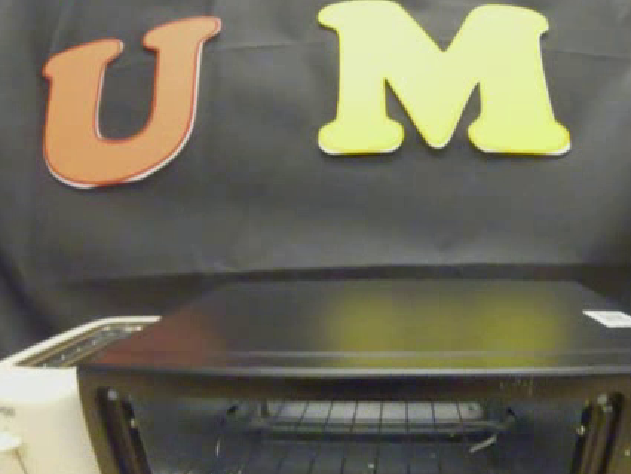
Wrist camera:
What's the length of the vector from the toaster oven at (x=398, y=416) to the white toaster at (x=49, y=431) (m)? Use a full sentence.
The estimated distance from the white toaster at (x=49, y=431) to the toaster oven at (x=398, y=416) is 0.283m.
The toaster oven at (x=398, y=416) vs the white toaster at (x=49, y=431): how much deeper into the scene is the first (m)? Use a full sentence.
The toaster oven at (x=398, y=416) is farther from the camera than the white toaster at (x=49, y=431) by 0.142m.
What's the range from the camera to the point at (x=282, y=366) (m)? Use a full sentence.
The distance from the camera to the point at (x=282, y=366) is 0.191m.
What's the distance from my viewpoint to the point at (x=61, y=43) (m)? Use a full sentence.
Relative to the camera, the point at (x=61, y=43) sits at a depth of 0.726m.
Estimate depth: the point at (x=119, y=149). Give it in m. Use a full sentence.
From the viewpoint of this photo, the point at (x=119, y=149) is 0.670m away.
